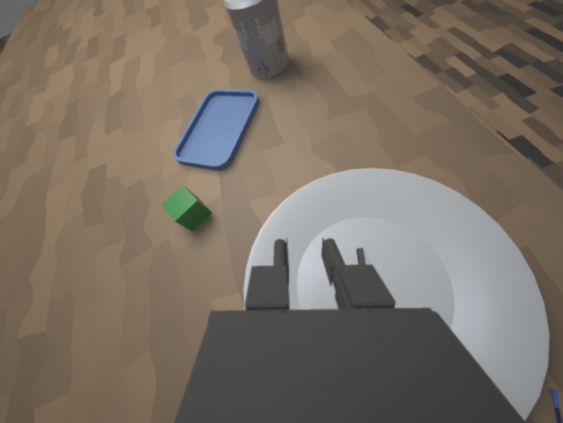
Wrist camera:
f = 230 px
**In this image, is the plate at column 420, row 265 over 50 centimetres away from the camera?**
Nope

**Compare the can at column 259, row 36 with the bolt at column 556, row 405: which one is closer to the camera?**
The bolt

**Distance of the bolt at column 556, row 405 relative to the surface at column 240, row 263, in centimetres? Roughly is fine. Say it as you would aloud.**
Twenty-eight centimetres

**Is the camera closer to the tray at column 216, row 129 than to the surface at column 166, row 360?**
Nope

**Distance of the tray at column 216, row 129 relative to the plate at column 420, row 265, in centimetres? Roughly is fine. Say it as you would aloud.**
Thirty-four centimetres

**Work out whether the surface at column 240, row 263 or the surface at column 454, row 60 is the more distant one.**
The surface at column 454, row 60

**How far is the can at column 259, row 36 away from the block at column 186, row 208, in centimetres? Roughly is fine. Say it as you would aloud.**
Twenty-seven centimetres

